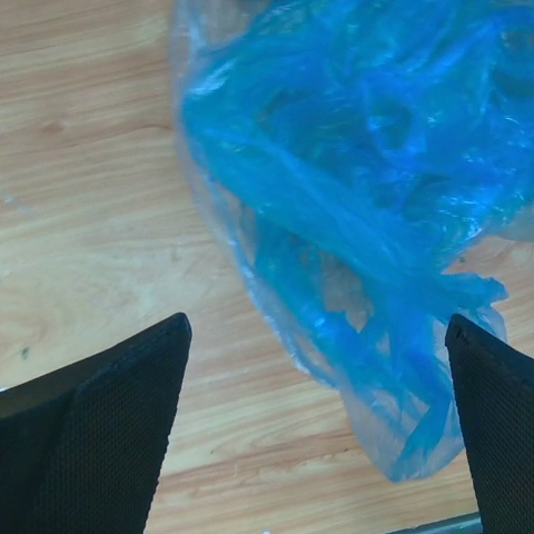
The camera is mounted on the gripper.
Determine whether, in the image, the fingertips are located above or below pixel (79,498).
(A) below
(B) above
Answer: B
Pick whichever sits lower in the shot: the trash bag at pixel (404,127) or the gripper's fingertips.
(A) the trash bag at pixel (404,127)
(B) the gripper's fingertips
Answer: B
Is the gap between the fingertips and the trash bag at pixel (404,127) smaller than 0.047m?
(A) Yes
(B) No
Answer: B
